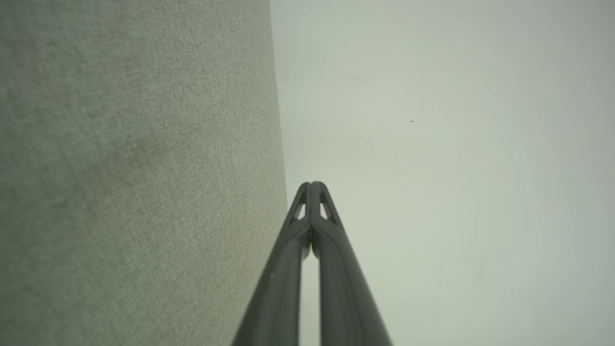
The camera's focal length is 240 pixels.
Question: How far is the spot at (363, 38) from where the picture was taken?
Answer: Roughly 42.8 cm.

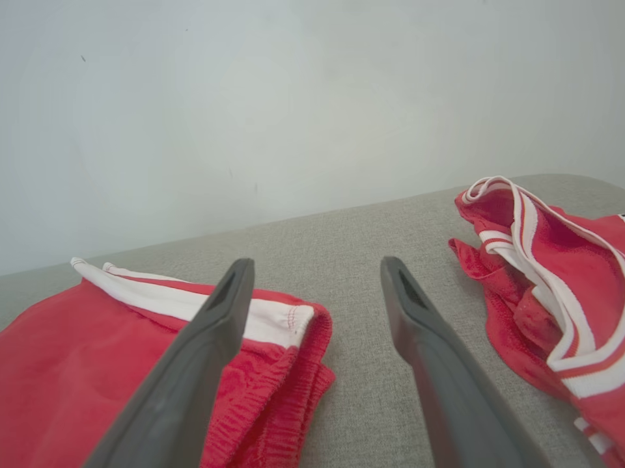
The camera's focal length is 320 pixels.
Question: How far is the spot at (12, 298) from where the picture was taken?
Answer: Roughly 36.2 cm.

